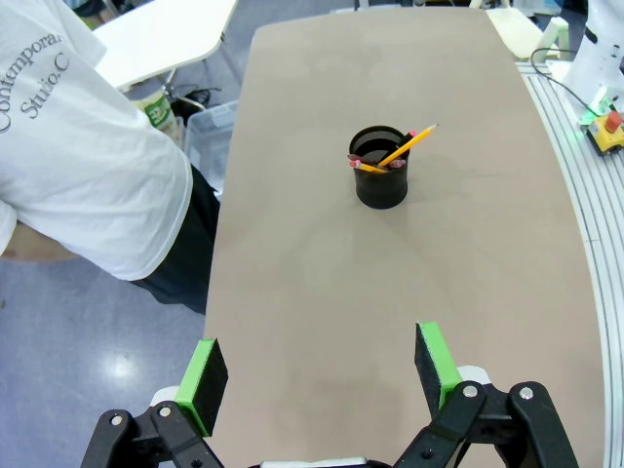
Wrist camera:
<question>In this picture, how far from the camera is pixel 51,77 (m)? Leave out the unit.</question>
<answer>0.392</answer>
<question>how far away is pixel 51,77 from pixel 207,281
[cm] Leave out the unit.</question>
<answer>61.3</answer>
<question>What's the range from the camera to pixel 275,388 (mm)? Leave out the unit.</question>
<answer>463</answer>
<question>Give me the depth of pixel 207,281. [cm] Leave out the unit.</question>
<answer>87.7</answer>
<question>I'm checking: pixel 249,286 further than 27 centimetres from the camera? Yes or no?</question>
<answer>Yes.</answer>
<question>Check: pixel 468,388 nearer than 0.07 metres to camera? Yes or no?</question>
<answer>No.</answer>
